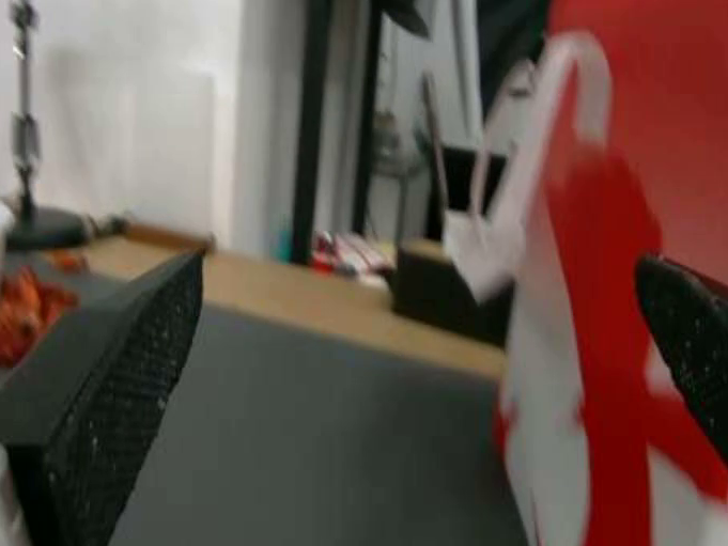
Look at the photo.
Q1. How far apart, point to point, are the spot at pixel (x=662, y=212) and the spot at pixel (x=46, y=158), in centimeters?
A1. 106.9 centimeters

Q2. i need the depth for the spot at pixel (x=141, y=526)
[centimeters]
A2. 34.5 centimeters

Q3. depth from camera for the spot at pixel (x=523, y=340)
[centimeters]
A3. 36.5 centimeters

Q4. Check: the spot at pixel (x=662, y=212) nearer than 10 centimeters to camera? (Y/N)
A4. N

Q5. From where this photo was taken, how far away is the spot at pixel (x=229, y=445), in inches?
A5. 17.1 inches

